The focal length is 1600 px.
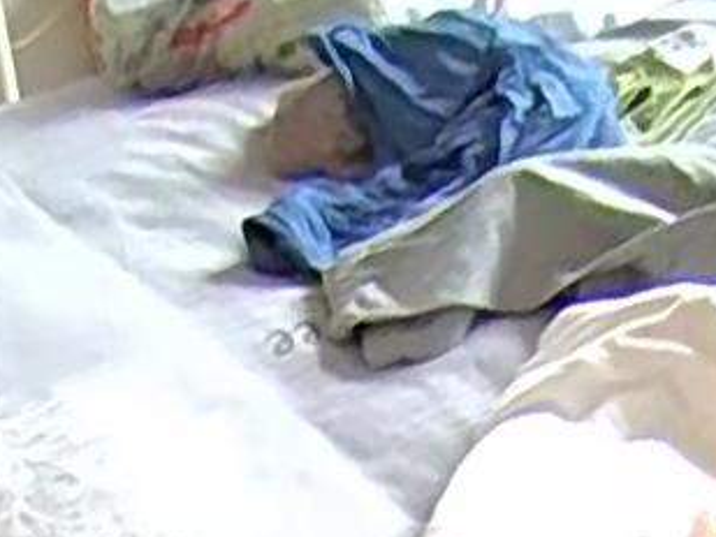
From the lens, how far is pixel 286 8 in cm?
131.0

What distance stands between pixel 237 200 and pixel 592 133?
0.781 ft

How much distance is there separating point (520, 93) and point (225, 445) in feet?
1.257

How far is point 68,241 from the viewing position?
1018 mm

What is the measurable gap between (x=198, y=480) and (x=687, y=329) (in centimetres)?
22.7

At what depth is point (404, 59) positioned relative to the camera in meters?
1.132

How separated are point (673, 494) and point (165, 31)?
77.5cm

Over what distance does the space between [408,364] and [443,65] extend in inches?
11.45

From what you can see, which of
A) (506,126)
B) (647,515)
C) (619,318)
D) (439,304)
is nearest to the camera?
(647,515)

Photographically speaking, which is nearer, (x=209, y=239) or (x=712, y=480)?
(x=712, y=480)

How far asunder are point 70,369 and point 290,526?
0.172 metres

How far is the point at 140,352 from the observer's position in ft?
2.733

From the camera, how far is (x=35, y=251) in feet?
3.270

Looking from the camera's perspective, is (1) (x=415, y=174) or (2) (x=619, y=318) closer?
(2) (x=619, y=318)

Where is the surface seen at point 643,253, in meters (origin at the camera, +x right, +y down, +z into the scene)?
(0.148, -0.007, 0.852)

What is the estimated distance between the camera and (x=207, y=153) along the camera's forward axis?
1.152 m

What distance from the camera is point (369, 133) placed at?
105.5 cm

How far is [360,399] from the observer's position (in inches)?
32.43

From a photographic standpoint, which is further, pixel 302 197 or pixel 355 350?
pixel 302 197

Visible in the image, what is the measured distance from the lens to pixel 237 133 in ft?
3.862

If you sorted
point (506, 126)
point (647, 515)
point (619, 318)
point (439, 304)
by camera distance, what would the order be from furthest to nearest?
point (506, 126) → point (439, 304) → point (619, 318) → point (647, 515)

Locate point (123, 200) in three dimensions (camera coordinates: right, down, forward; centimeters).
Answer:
(-15.6, -4.6, 106.5)

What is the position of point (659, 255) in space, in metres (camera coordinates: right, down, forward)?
(0.155, -0.006, 0.843)
